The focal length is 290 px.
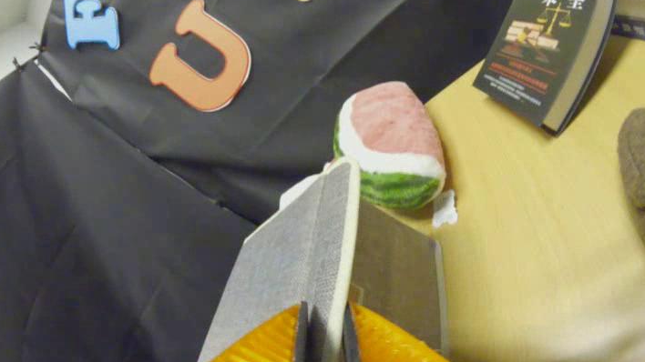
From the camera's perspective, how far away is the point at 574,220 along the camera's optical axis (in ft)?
0.641

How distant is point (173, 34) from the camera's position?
674mm

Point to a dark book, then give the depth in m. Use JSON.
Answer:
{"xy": [551, 45], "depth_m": 0.241}

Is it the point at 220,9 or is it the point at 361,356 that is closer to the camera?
the point at 361,356

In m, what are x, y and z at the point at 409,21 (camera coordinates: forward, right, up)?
(0.555, 0.195, 0.419)

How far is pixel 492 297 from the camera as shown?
226mm

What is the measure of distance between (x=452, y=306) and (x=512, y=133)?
0.275 metres

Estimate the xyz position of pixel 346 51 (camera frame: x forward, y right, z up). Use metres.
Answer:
(0.641, 0.055, 0.357)

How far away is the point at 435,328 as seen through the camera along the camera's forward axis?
23.0cm

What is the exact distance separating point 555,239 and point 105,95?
1.276 meters

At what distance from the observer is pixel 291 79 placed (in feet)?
2.361

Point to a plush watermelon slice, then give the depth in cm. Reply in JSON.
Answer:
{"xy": [393, 145], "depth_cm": 36.1}

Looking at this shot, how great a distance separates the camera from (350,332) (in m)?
0.111

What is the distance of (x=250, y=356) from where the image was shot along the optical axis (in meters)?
0.090

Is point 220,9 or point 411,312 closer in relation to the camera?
point 411,312

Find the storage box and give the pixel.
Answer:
[399,271]

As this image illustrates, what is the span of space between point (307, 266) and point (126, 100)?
103.0 centimetres

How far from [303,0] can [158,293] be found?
1050 millimetres

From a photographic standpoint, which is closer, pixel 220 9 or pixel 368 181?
pixel 368 181

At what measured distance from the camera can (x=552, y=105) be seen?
24.7cm
